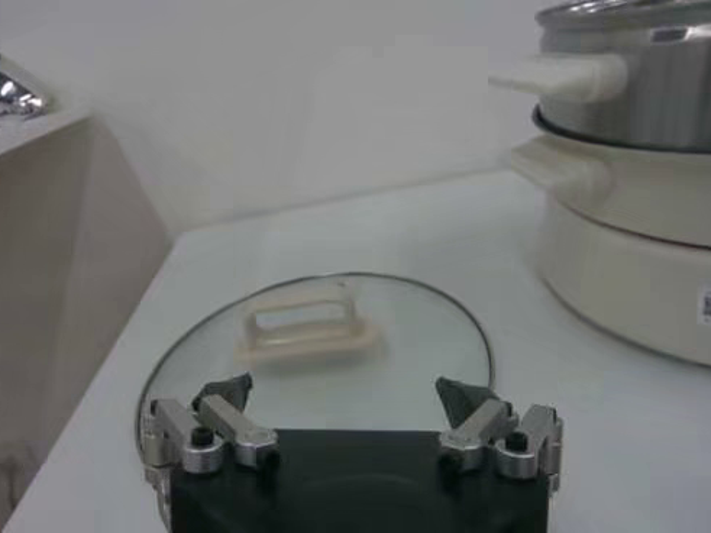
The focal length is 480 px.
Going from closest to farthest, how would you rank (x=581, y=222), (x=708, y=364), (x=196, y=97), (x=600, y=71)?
(x=600, y=71), (x=708, y=364), (x=581, y=222), (x=196, y=97)

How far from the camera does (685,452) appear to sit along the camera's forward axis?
0.27m

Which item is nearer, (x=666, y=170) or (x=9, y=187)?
(x=666, y=170)

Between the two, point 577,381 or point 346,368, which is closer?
point 577,381

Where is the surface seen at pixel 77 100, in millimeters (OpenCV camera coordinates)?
(-380, -227, 626)

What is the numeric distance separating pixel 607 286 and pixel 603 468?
0.13m

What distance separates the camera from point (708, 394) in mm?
305

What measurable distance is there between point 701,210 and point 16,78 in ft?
2.31

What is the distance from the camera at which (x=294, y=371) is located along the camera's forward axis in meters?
0.38

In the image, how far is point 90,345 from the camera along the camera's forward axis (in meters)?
0.81

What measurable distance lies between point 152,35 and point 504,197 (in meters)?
0.50

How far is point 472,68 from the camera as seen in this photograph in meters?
0.65

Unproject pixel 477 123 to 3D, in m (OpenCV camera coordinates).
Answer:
(0.170, -0.200, 0.679)

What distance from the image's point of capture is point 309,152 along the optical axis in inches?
26.84

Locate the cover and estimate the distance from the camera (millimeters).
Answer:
(310, 341), 361 millimeters

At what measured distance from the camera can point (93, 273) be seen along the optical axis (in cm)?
74.3

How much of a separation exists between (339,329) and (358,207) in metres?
0.33

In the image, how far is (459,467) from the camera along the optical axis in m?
0.15
